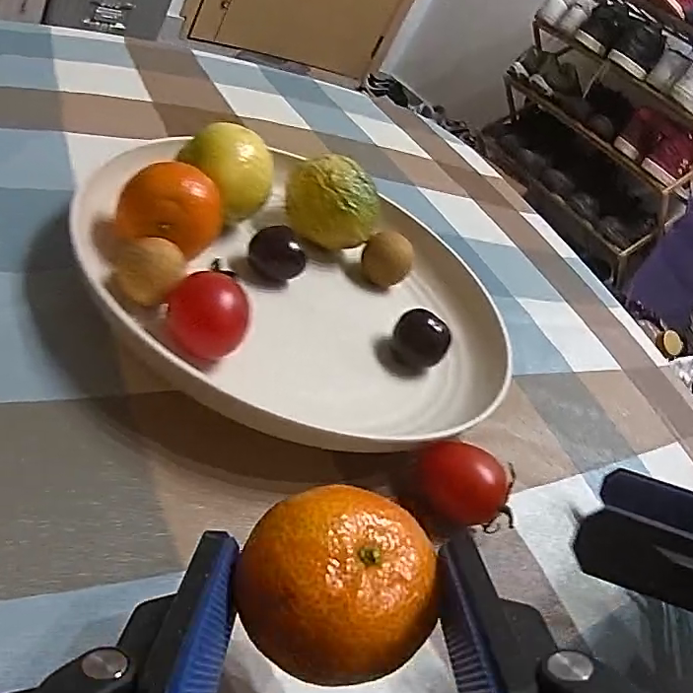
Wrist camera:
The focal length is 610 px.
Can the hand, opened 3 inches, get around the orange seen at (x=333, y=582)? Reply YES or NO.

YES.

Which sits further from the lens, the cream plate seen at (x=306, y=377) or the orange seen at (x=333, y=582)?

The cream plate.

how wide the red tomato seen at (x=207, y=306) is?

1.1 inches.

